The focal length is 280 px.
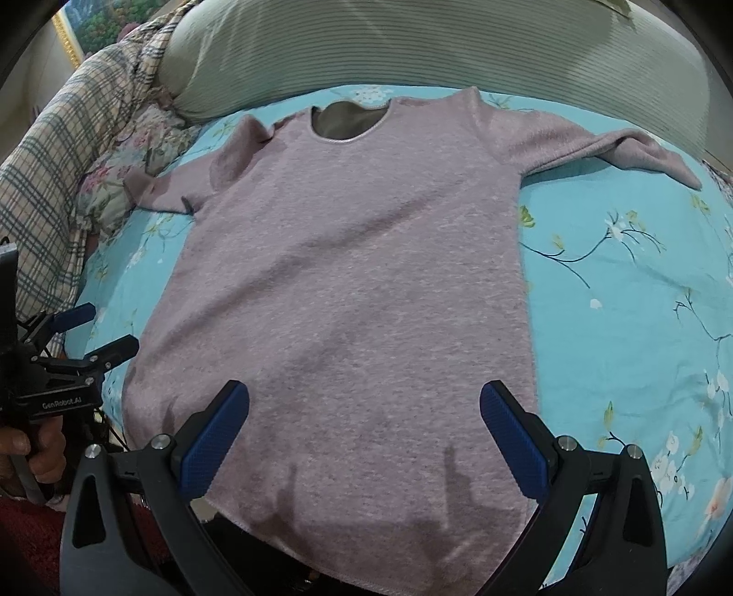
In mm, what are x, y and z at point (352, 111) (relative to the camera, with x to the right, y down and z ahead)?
(-28, -317, 392)

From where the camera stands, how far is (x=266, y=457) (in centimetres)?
19.2

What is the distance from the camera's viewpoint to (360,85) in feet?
1.421

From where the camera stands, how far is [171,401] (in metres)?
0.228

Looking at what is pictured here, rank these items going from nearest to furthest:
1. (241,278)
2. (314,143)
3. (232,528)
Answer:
(232,528), (241,278), (314,143)

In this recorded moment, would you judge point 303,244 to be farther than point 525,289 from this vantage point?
Yes

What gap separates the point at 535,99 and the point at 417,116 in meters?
0.239

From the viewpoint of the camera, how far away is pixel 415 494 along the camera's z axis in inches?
6.02

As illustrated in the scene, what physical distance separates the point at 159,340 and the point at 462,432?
33.0 cm

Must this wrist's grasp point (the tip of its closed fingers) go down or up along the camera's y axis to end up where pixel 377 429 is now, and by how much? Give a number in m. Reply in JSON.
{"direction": "down", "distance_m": 0.052}

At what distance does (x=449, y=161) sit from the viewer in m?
0.307

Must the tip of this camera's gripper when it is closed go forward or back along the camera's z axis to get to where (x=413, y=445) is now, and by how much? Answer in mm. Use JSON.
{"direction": "forward", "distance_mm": 42}

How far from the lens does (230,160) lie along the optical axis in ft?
1.345

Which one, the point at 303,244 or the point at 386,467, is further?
the point at 303,244

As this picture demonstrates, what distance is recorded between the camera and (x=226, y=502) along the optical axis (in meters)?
0.176

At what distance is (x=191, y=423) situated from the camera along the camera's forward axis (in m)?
0.075

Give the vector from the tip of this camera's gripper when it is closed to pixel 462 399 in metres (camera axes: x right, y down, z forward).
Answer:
(0.063, 0.030, 0.049)

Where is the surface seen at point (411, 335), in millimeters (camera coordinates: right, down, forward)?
(32, 25, 213)

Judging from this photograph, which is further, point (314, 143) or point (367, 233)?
point (314, 143)

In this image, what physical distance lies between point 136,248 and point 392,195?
1.665 feet

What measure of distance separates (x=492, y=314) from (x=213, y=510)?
0.293m

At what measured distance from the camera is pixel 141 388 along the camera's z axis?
9.26 inches

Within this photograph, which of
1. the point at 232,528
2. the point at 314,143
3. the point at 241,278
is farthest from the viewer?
the point at 314,143

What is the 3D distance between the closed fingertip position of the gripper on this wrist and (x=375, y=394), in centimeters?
7.5

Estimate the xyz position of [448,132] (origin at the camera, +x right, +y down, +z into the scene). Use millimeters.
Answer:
(112, -239, 333)

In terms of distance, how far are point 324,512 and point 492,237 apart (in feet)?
0.877

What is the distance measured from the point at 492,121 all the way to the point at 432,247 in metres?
0.247
